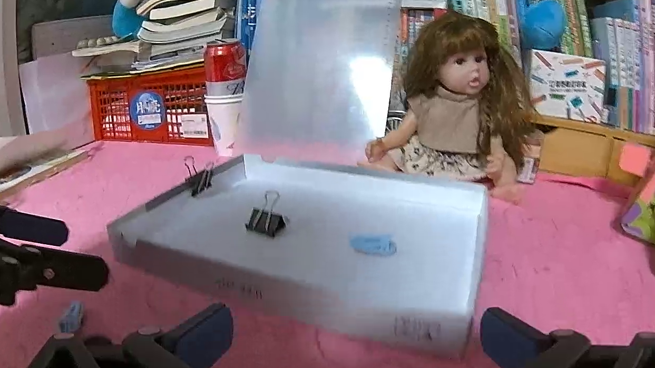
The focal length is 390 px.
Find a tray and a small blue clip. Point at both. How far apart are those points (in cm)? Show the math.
Tray: at (164, 232), depth ≈ 34.6 cm
Small blue clip: at (374, 245), depth ≈ 32.9 cm
Offset across the image ≈ 20.1 cm
Depth offset = 34.6 - 32.9 = 1.7 cm
Distance = √(offset across the image² + depth offset²) = √(20.1² + 1.7²) = 20.2 cm
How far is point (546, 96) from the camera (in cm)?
50.8
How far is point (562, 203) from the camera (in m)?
0.451
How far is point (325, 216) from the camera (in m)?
0.390
